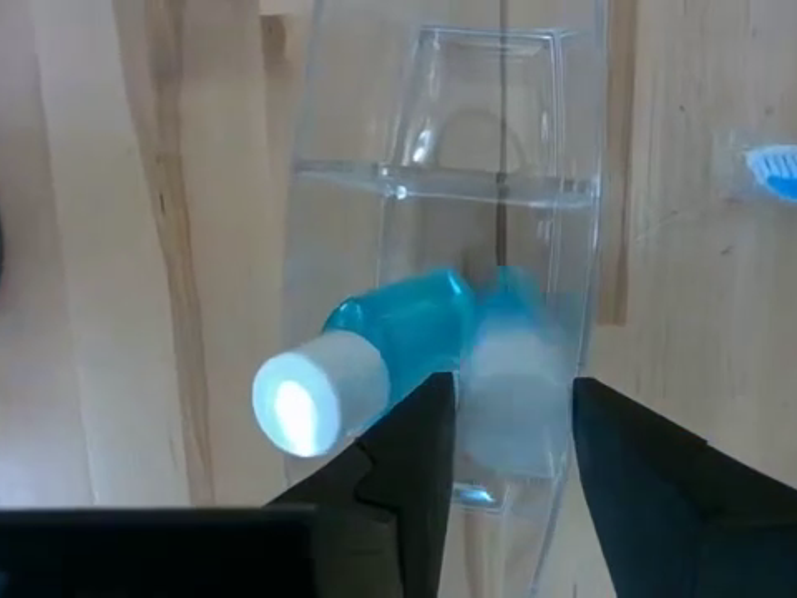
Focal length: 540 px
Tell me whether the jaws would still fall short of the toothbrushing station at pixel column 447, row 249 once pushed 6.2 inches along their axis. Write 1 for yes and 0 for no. 0
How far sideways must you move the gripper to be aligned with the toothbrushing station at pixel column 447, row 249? Left: 0.7 inches.
